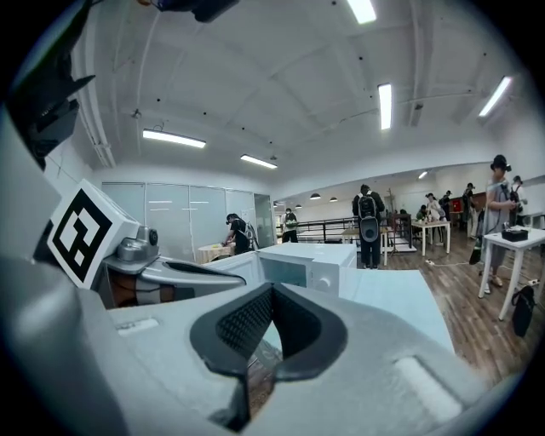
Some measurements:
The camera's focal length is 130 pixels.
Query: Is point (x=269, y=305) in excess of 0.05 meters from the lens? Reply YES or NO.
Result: YES
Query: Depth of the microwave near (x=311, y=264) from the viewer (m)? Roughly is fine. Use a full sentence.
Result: The microwave near (x=311, y=264) appears at a camera distance of 0.4 meters.
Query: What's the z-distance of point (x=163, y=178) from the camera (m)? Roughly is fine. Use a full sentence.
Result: The range from the camera to point (x=163, y=178) is 2.4 meters.
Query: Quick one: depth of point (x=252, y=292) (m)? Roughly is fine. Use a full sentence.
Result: The distance from the camera to point (x=252, y=292) is 0.1 meters.
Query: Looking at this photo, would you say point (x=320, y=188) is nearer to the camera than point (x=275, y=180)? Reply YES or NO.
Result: YES
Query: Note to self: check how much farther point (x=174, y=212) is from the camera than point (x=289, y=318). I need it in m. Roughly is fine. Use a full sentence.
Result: Subtracting the depth of point (x=289, y=318) from that of point (x=174, y=212) gives 2.5 meters.
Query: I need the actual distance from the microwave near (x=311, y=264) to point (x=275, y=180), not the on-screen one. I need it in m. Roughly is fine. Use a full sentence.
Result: The distance from the microwave near (x=311, y=264) to point (x=275, y=180) is 4.7 meters.
